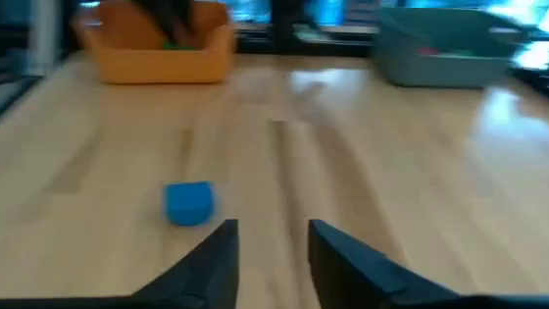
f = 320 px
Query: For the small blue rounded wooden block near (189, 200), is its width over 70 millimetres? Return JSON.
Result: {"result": false}
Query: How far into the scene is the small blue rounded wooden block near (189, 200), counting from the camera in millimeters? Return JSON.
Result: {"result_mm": 250}
